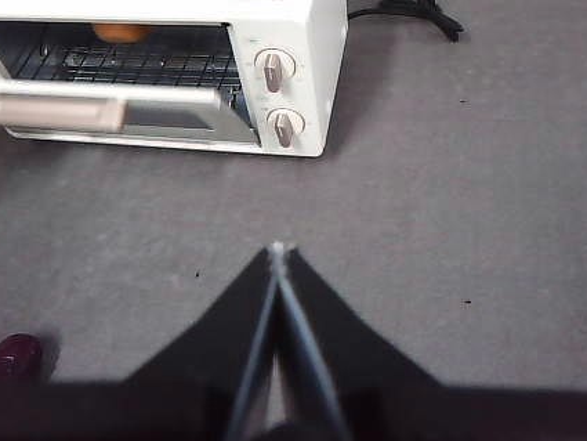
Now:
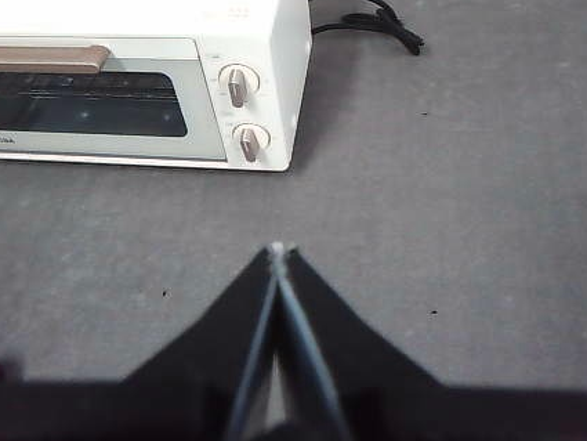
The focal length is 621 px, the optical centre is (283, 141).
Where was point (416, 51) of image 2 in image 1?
[454, 38]
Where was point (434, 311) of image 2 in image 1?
[468, 301]
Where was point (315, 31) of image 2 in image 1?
[351, 15]
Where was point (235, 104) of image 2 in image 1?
[271, 89]
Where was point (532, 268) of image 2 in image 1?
[570, 261]
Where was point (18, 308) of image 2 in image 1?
[56, 286]
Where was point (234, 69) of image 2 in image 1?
[270, 54]
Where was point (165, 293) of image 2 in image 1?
[198, 275]
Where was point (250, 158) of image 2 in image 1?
[284, 143]
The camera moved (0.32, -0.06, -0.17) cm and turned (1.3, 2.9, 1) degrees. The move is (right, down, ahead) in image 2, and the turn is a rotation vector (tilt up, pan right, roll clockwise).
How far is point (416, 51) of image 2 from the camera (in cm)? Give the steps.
Same point in image 1: (454, 38)
Lens distortion: small
Without the rotation = (454, 38) rotated by (-1.3, -2.9, -1) degrees = (418, 51)
Parallax in x = 418 - 416 = 2 px, too small to triangulate
Depth by eye ≈ 77.9 cm
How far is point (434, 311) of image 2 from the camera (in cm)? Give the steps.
Same point in image 1: (468, 301)
Lens distortion: small
Without the rotation = (468, 301) rotated by (-1.3, -2.9, -1) degrees = (438, 311)
Parallax in x = 438 - 434 = 4 px, too small to triangulate
Depth by eye ≈ 55.0 cm
